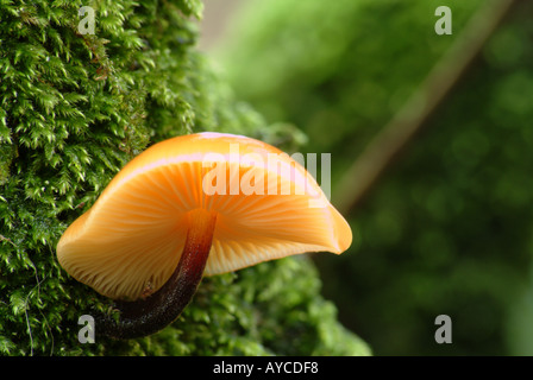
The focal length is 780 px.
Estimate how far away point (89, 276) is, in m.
0.117
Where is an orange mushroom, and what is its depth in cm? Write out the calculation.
Pixel: (193, 223)
Endpoints: (67, 271), (314, 181)
Size in pixels = sqrt((314 - 67)^2 + (271 - 181)^2) = 263 px
True size: about 3.8 cm
Depth = focal length * true size / size in pixels = 780 * 3.8 / 263 = 11.3 cm
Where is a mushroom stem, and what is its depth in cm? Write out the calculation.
Pixel: (170, 290)
Endpoints: (124, 339), (215, 213)
Size in pixels = sqrt((215 - 124)^2 + (339 - 213)^2) = 155 px
True size: about 2.3 cm
Depth = focal length * true size / size in pixels = 780 * 2.3 / 155 = 11.6 cm
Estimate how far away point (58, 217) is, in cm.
11.8
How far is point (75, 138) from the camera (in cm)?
12.1
